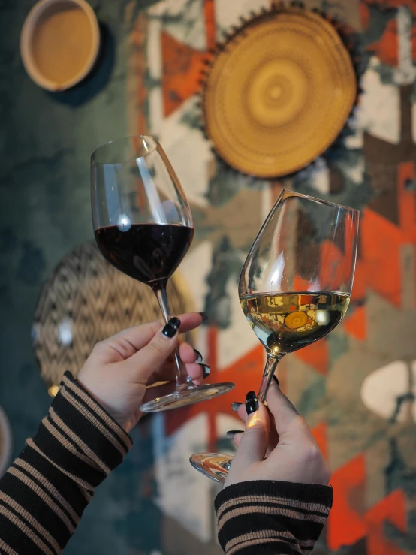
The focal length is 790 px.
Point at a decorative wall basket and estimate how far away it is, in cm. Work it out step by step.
Pixel: (278, 91)
Edge pixels: (238, 170), (318, 15)
Size in pixels = sqrt((318 - 238)^2 + (170 - 15)^2) = 174 px
Actual size ≈ 30.0 cm
Depth = focal length * actual size / size in pixels = 790 * 30.0 / 174 = 136.2 cm
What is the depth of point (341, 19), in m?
1.33
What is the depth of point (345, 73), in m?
1.30
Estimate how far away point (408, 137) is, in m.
1.27
